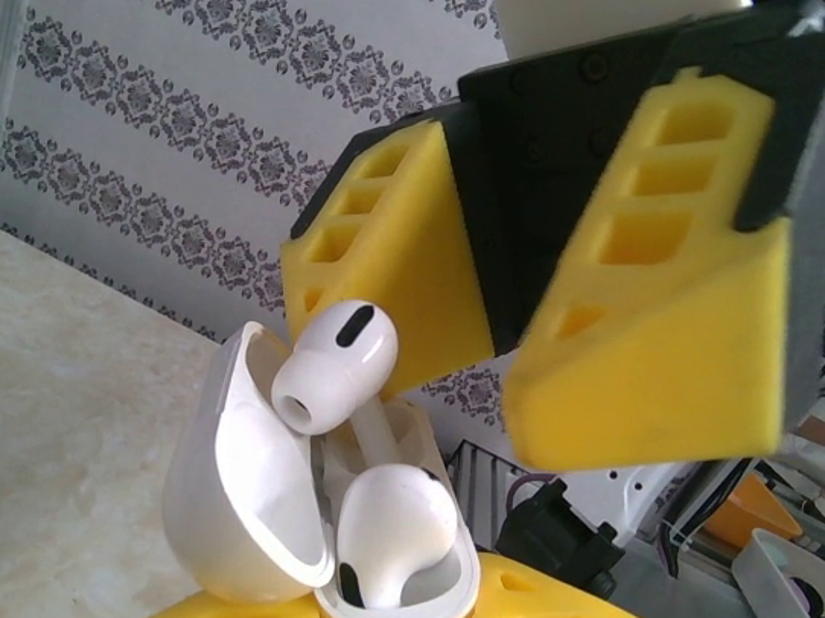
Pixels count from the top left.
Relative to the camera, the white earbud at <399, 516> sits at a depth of 7 centimeters.
